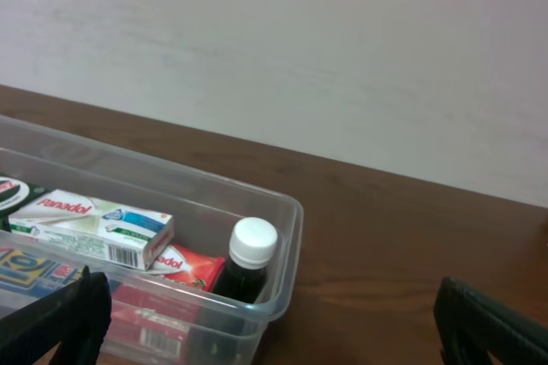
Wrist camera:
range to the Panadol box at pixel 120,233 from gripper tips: 20.4 cm.
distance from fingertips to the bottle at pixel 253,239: 12.4 cm.
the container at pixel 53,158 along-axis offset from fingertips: 21.6 cm.
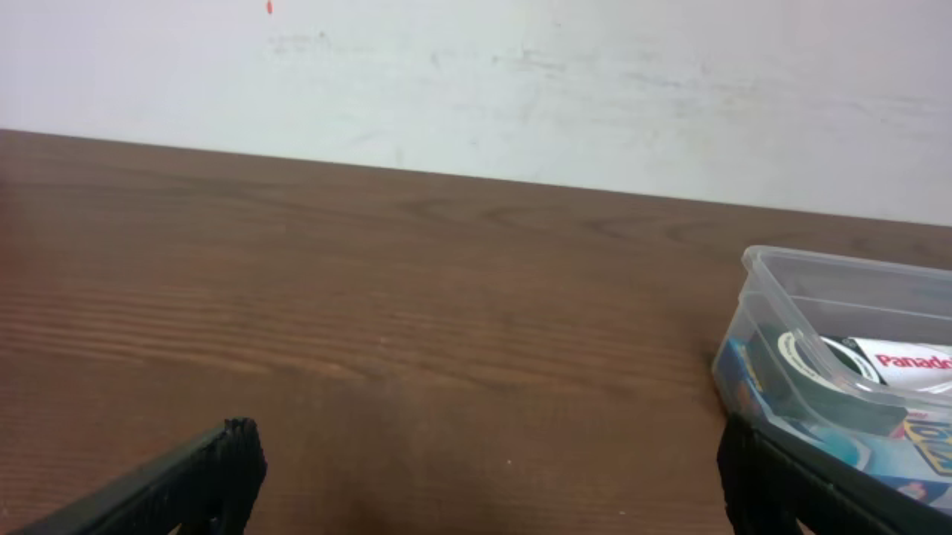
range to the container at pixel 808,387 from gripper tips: 25.1 cm.
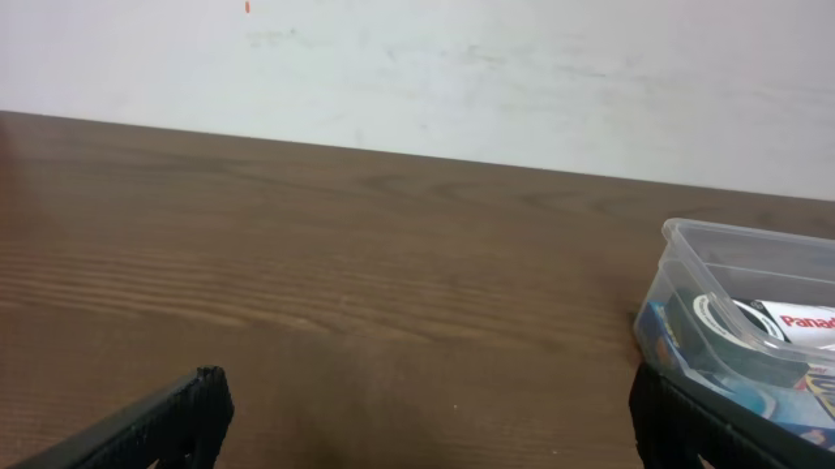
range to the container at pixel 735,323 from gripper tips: 23.0 cm.
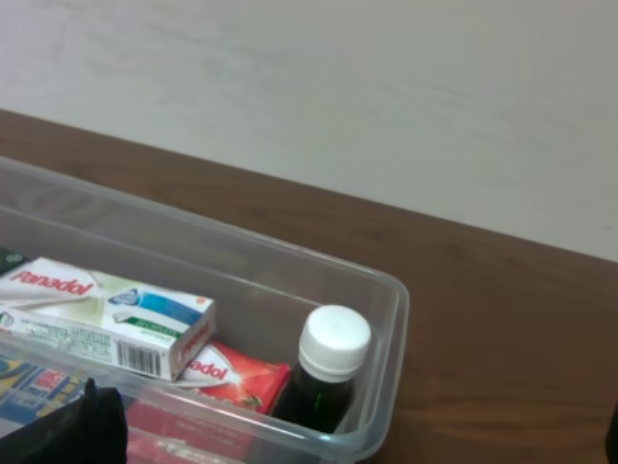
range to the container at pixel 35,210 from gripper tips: 30.3 cm.
